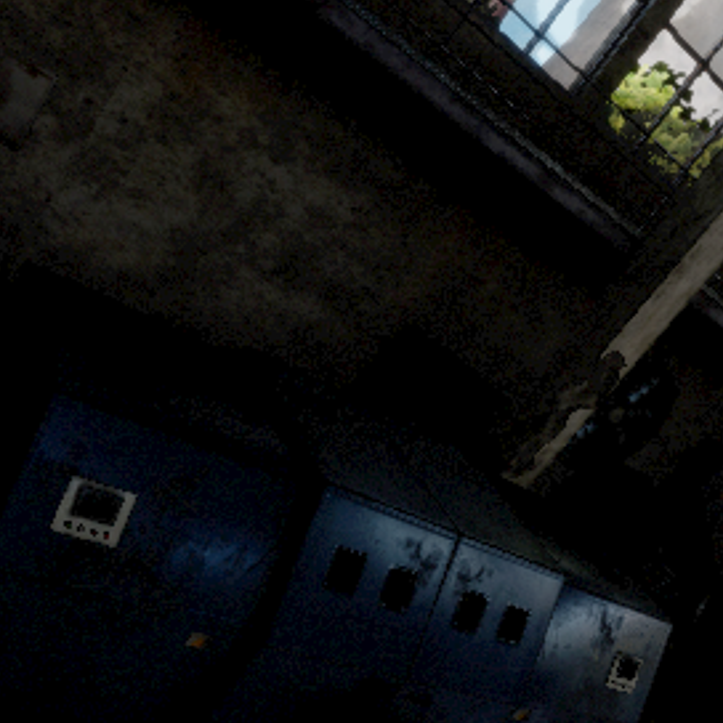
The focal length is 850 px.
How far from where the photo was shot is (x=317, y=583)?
14.6 ft

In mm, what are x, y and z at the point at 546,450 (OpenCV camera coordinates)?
(1775, 867, 8667)

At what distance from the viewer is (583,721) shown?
6220 millimetres

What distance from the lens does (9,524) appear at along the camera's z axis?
3.50m

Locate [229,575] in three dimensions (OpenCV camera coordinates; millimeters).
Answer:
(-673, 1065, 4220)

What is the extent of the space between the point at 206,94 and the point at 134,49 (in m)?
0.84

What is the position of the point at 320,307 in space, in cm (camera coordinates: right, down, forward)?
(-54, -68, 1036)

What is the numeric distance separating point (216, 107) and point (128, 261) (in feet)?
6.22

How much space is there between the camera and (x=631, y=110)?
65.1ft

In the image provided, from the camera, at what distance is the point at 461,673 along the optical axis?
5.21 meters

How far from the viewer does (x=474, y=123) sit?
7.10m

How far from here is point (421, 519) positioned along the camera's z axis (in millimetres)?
4840

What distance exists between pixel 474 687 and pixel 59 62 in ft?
21.0

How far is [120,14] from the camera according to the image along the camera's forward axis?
7710mm

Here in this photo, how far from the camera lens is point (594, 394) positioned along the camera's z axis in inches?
340

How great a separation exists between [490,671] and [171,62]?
243 inches
